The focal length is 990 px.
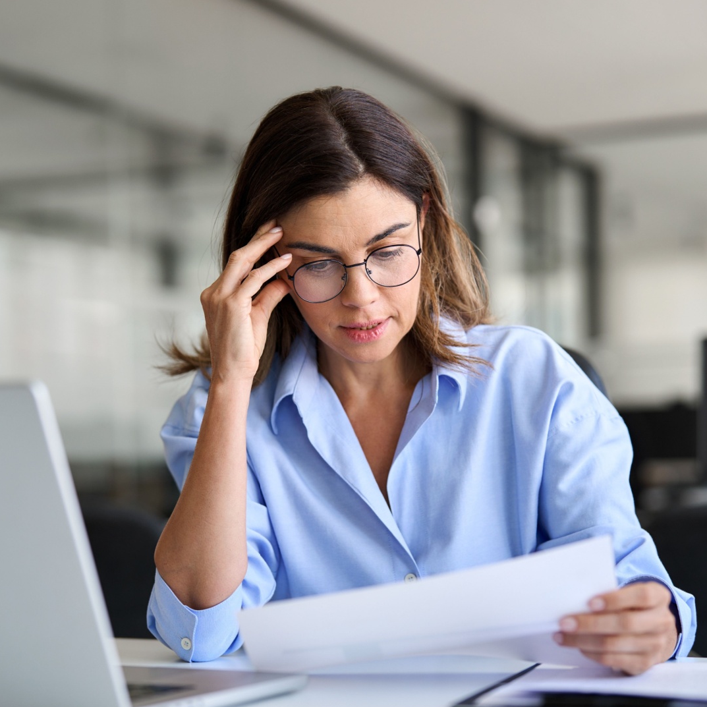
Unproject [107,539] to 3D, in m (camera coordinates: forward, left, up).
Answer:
(1.83, 0.46, -0.35)

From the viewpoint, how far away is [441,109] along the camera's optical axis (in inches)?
255

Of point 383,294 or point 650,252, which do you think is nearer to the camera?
point 383,294

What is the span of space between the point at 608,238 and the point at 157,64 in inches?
172

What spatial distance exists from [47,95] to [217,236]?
6.92 ft

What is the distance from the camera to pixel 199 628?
114 centimetres

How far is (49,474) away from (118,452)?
122 inches

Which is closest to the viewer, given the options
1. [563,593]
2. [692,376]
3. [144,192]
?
[563,593]

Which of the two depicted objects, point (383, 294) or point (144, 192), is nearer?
point (383, 294)

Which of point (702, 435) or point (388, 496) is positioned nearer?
point (388, 496)

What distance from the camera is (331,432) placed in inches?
54.0

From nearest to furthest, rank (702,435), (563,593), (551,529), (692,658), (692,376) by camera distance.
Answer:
(563,593) → (692,658) → (551,529) → (702,435) → (692,376)

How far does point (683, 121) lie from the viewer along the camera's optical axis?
271 inches

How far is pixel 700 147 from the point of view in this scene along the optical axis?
22.6 ft

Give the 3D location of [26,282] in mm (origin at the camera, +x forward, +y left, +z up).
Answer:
(3213, 1066, 232)

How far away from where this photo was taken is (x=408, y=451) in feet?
4.39

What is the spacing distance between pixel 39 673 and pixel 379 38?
16.4ft

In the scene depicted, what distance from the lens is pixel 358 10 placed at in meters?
4.93

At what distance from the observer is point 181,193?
158 inches

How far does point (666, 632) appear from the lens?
91cm

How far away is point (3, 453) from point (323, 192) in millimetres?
685

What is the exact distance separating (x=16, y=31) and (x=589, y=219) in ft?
16.7

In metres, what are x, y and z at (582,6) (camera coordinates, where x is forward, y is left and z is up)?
(4.93, -1.14, 1.73)
